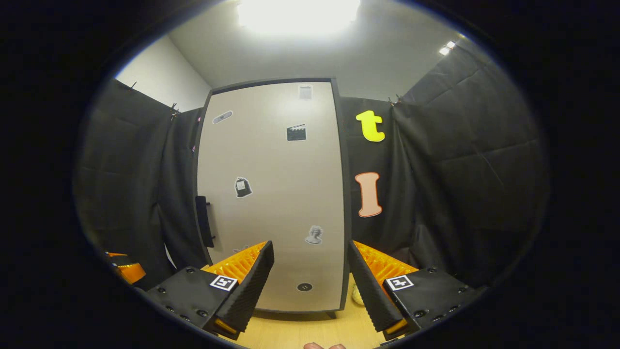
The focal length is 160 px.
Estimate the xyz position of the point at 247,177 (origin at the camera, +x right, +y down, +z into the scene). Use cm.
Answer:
(-14.1, -0.3, 32.9)

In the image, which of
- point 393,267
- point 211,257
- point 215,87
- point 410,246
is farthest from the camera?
point 215,87

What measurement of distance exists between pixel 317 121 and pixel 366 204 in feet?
2.66

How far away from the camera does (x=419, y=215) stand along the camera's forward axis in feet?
2.73

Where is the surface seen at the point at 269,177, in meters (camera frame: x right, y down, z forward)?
(-0.089, -0.002, 0.330)

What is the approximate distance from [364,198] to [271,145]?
82.0cm

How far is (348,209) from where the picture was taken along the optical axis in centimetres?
32.9

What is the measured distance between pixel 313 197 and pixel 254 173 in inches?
5.68

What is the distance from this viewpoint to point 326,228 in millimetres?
326

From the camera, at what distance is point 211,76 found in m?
1.52

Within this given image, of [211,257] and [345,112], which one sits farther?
[345,112]

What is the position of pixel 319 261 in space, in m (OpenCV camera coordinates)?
(0.023, 0.226, 0.323)

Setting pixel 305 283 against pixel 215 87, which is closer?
pixel 305 283

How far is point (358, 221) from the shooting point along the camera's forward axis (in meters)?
0.99

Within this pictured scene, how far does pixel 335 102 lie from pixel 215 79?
2556 mm

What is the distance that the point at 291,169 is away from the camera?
1.088 feet

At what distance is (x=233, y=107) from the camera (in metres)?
0.34

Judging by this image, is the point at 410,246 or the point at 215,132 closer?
the point at 215,132

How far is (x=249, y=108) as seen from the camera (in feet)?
1.12

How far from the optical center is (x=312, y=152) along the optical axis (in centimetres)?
33.5

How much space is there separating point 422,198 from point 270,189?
3.032 ft

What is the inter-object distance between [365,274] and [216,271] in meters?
0.10

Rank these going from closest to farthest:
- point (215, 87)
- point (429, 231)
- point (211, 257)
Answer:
1. point (211, 257)
2. point (429, 231)
3. point (215, 87)
